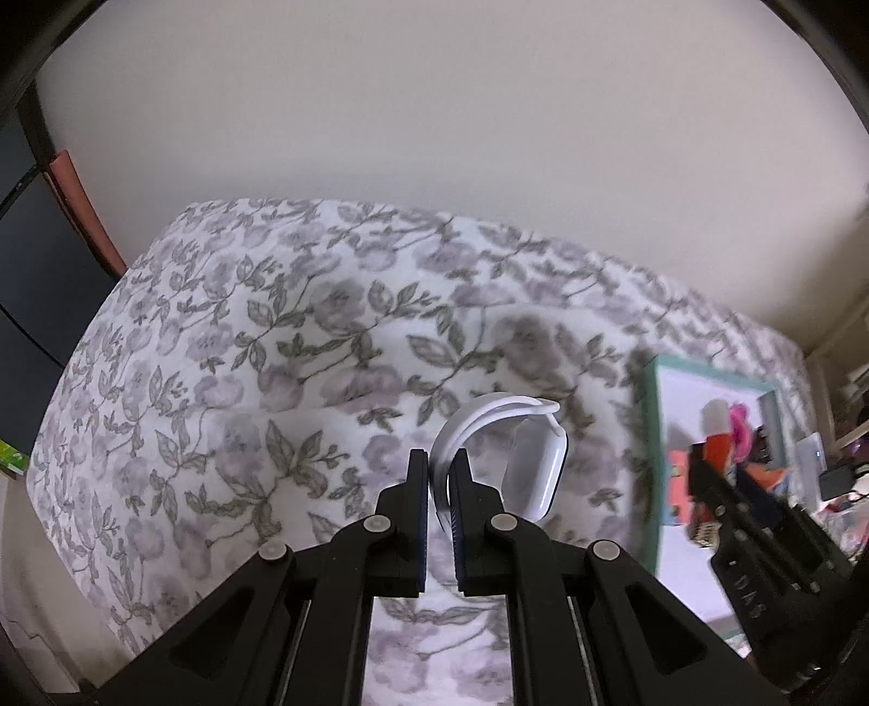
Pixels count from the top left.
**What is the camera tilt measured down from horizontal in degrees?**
58 deg.

